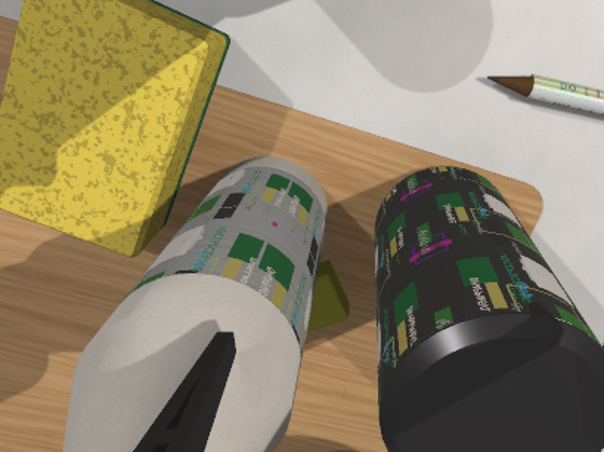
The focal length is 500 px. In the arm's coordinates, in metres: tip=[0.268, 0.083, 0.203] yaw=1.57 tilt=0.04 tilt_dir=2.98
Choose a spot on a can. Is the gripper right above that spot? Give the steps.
Can: pixel (480, 336)
Going straight down, the gripper lands at: (393, 159)
Error right in the picture: about 0.016 m
Error up in the picture: about -0.007 m
Picture right, in the arm's axes = (cos(yaw), sin(yaw)) = (cos(1.57), sin(1.57)) = (0.001, 1.000)
Picture up, in the arm's axes = (-sin(yaw), cos(yaw)) = (-1.000, 0.001)
Move = error right * picture right + error up * picture up = 0.016 * (0.001, 1.000) + (-0.007) * (-1.000, 0.001) = (0.007, 0.016) m
Target = tip + move = (0.268, 0.083) + (0.007, 0.016) = (0.275, 0.099) m
Distance to move = sqrt(0.007^2 + 0.016^2) = 0.017 m
Lined up (within 0.02 m)? 0.017 < 0.02, so yes
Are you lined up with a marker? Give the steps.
Marker: pixel (603, 102)
Going straight down, the gripper lands at: (393, 159)
Error right in the picture: about 0.090 m
Error up in the picture: about 0.027 m
Picture right, in the arm's axes = (cos(yaw), sin(yaw)) = (cos(1.57), sin(1.57)) = (0.001, 1.000)
Picture up, in the arm's axes = (-sin(yaw), cos(yaw)) = (-1.000, 0.001)
Move = error right * picture right + error up * picture up = 0.090 * (0.001, 1.000) + 0.027 * (-1.000, 0.001) = (-0.027, 0.090) m
Target = tip + move = (0.268, 0.083) + (-0.027, 0.090) = (0.241, 0.173) m
Distance to move = sqrt((-0.027)^2 + 0.090^2) = 0.094 m
Lined up (within 0.02 m)? 0.094 >= 0.02, so no
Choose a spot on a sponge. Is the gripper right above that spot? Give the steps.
Sponge: pixel (102, 107)
Going straight down, the gripper lands at: (393, 159)
Error right in the picture: about -0.111 m
Error up in the picture: about 0.034 m
Picture right, in the arm's axes = (cos(yaw), sin(yaw)) = (cos(1.57), sin(1.57)) = (0.001, 1.000)
Picture up, in the arm's axes = (-sin(yaw), cos(yaw)) = (-1.000, 0.001)
Move = error right * picture right + error up * picture up = -0.111 * (0.001, 1.000) + 0.034 * (-1.000, 0.001) = (-0.034, -0.111) m
Target = tip + move = (0.268, 0.083) + (-0.034, -0.111) = (0.234, -0.028) m
Distance to move = sqrt((-0.034)^2 + (-0.111)^2) = 0.116 m
Lined up (within 0.02 m)? 0.116 >= 0.02, so no
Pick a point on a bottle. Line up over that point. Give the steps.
Bottle: pixel (197, 296)
Going straight down, the gripper lands at: (393, 159)
Error right in the picture: about -0.055 m
Error up in the picture: about 0.002 m
Picture right, in the arm's axes = (cos(yaw), sin(yaw)) = (cos(1.57), sin(1.57)) = (0.001, 1.000)
Picture up, in the arm's axes = (-sin(yaw), cos(yaw)) = (-1.000, 0.001)
Move = error right * picture right + error up * picture up = -0.055 * (0.001, 1.000) + 0.002 * (-1.000, 0.001) = (-0.002, -0.055) m
Target = tip + move = (0.268, 0.083) + (-0.002, -0.055) = (0.266, 0.028) m
Distance to move = sqrt((-0.002)^2 + (-0.055)^2) = 0.055 m
Lined up before the move (within 0.02 m)? 0.055 >= 0.02, so no
